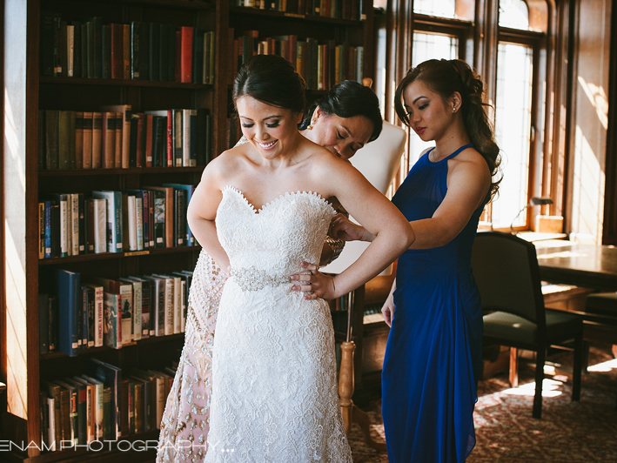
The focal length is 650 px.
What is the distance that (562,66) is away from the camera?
18.1ft

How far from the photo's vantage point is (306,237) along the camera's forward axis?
1.66 metres

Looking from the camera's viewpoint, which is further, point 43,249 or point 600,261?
point 600,261

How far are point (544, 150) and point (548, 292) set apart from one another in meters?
1.31

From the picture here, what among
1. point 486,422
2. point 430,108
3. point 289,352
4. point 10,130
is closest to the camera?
point 289,352

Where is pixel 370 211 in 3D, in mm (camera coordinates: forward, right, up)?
(1620, 153, 49)

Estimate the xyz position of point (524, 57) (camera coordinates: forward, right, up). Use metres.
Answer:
(5.39, 1.78, 1.43)

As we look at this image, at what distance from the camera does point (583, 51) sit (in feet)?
18.2

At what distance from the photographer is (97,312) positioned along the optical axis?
113 inches

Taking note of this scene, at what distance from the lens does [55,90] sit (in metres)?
2.89

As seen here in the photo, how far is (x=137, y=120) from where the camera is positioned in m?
2.92

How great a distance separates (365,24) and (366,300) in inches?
65.3

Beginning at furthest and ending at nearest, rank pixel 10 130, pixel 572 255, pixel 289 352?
pixel 572 255, pixel 10 130, pixel 289 352

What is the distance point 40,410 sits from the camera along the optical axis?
2.78m

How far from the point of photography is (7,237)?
271cm

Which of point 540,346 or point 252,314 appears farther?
point 540,346

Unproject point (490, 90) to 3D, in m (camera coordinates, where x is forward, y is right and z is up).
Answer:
(4.93, 1.37, 1.07)

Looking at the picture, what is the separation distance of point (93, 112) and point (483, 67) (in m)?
3.10

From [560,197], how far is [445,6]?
1992mm

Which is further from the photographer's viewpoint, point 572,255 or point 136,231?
point 572,255

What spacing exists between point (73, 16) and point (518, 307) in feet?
9.09

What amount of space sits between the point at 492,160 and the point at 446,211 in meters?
0.29

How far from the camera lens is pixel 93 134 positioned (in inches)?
111
